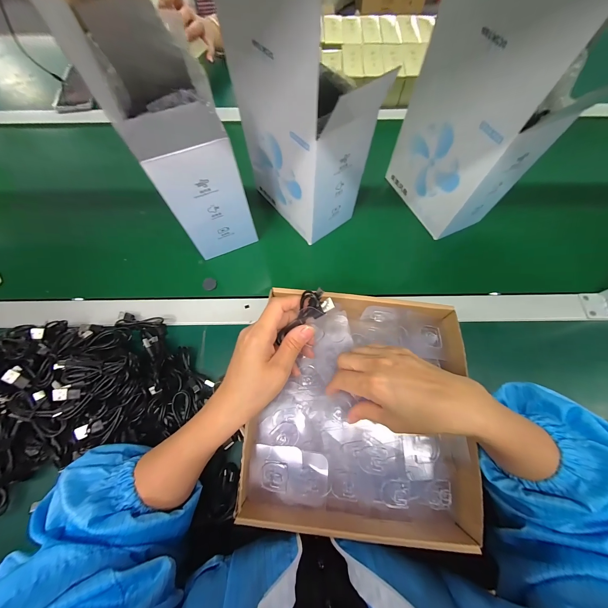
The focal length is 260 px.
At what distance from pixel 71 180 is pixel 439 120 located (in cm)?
170.7

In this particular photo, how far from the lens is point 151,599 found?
0.19 meters

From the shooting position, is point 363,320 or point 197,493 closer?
point 197,493

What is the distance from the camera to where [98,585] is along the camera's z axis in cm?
18.3

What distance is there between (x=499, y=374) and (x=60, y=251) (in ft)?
6.26

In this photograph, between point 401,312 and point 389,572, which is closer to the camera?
point 389,572

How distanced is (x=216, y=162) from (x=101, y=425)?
0.32 metres

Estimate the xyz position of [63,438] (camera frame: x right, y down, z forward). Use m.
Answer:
(-0.264, 0.148, 0.282)

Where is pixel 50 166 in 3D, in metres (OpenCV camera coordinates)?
(-1.197, -0.649, 1.212)

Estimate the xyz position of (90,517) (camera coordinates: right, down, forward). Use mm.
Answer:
(-173, 174, 208)

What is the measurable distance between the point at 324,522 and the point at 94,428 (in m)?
0.26

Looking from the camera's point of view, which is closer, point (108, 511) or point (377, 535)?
point (108, 511)

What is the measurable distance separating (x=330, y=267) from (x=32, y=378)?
62.7 centimetres

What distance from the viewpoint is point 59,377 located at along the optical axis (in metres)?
0.30

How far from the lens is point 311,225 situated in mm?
387

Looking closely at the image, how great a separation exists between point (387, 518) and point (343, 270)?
59.4 cm

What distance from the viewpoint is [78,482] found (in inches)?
9.27

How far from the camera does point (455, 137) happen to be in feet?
1.07

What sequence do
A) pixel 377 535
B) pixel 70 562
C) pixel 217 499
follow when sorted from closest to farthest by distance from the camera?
pixel 70 562 → pixel 377 535 → pixel 217 499

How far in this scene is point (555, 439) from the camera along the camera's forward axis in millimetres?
233

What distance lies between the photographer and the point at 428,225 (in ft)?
1.44

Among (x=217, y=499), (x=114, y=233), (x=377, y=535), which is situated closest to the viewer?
(x=377, y=535)

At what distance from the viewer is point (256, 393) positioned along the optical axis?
0.23 metres
